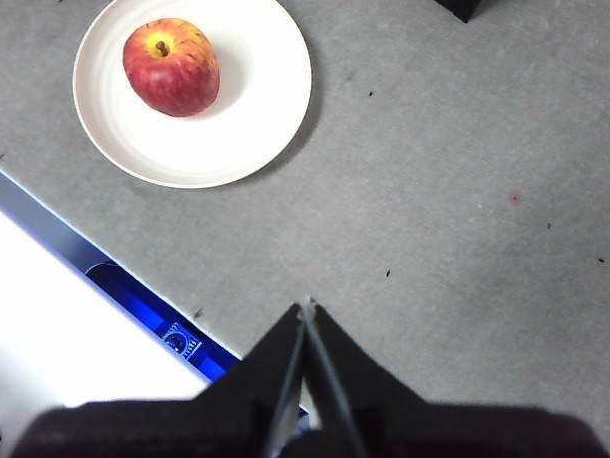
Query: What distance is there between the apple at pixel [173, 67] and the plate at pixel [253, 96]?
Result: I get 8.4 centimetres.
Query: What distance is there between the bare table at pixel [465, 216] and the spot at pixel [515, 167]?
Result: I get 6.6 centimetres.
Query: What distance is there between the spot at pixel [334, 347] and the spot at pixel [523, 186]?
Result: I get 36.0 centimetres.
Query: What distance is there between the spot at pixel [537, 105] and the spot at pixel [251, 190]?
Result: I get 27.2 centimetres.
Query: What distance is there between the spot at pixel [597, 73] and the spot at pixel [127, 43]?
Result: I get 41.5 centimetres.
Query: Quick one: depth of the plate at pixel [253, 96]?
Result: Around 40.8 centimetres.
